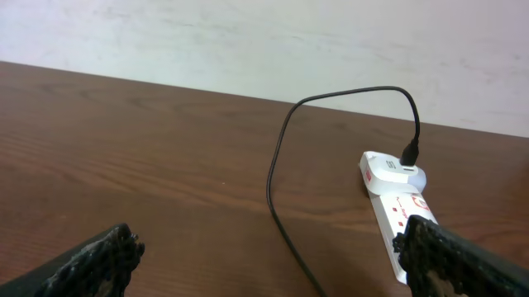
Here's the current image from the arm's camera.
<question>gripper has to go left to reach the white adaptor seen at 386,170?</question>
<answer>no</answer>
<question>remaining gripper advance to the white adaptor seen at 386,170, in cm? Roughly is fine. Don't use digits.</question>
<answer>twenty-three centimetres</answer>
